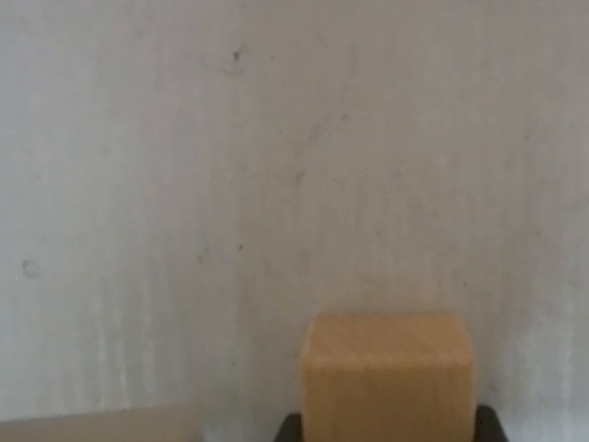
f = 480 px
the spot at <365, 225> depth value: 3.6 inches.
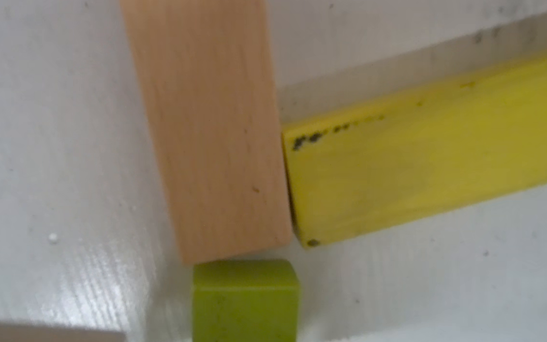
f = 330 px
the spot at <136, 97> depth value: 3.2 inches.
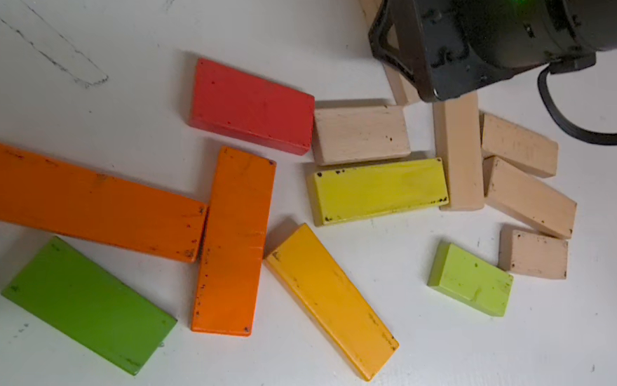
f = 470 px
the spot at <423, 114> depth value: 12.6 inches.
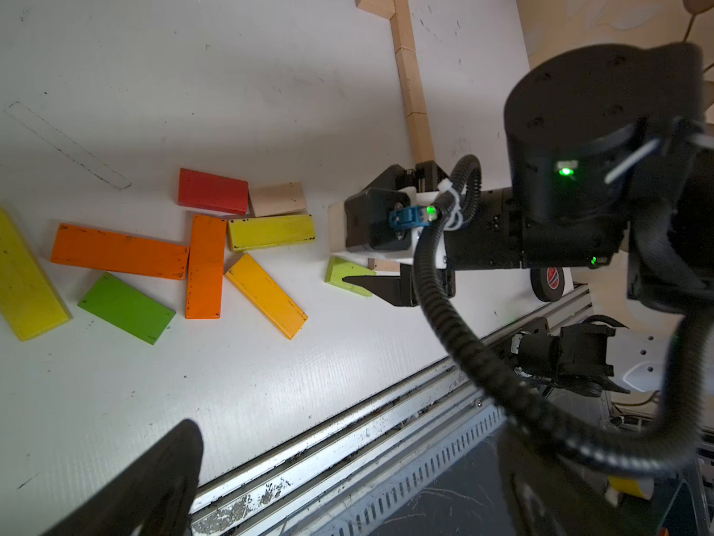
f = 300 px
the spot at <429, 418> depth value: 15.8 inches.
